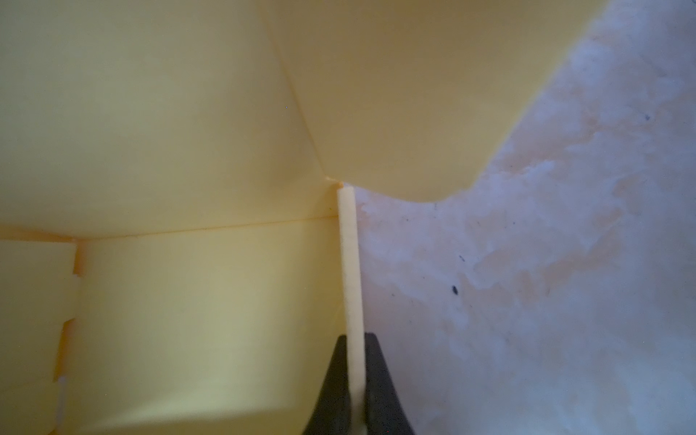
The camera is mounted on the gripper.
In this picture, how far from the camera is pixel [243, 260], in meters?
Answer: 0.119 meters.
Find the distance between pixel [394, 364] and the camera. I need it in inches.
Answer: 4.2 inches.
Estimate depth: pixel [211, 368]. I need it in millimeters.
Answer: 109 millimeters.
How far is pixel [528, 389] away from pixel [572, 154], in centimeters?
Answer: 10.4 centimeters.
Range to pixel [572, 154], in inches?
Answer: 4.8 inches.
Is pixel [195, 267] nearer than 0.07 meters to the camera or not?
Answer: No.
